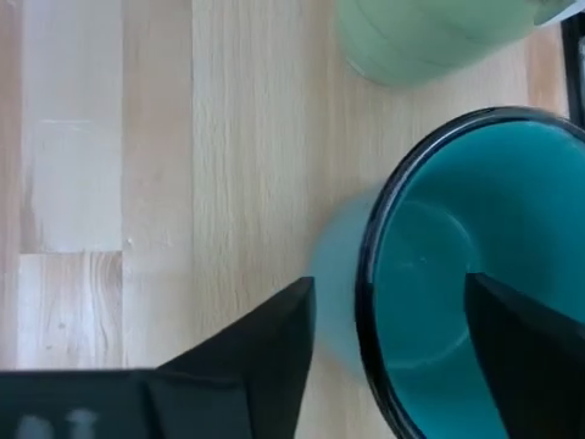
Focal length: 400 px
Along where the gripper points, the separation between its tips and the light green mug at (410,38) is 9.5 centimeters.
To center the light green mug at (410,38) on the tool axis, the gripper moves 1.5 centimeters to the right and 7.3 centimeters up.
